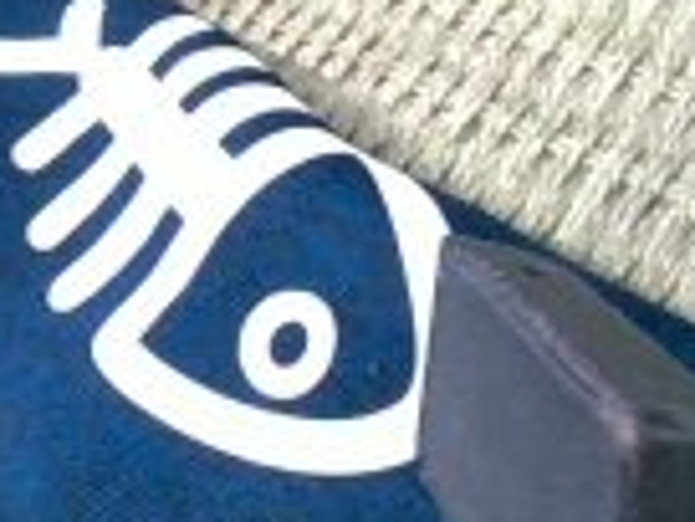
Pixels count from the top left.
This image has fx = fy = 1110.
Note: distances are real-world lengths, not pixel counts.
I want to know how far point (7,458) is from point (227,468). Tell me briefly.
46 mm
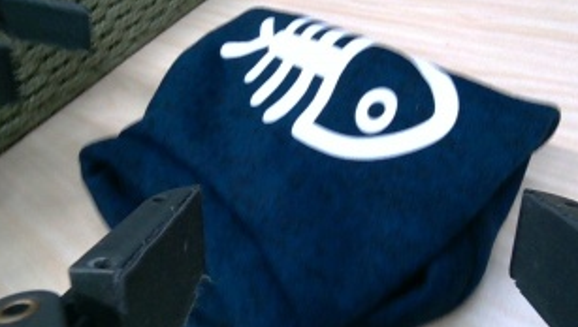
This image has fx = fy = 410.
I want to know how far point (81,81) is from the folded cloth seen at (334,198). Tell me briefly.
279 mm
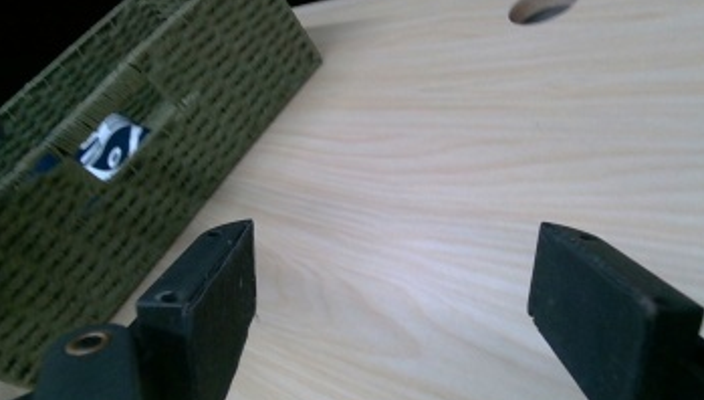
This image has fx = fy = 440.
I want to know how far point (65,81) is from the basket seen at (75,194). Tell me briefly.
277 mm
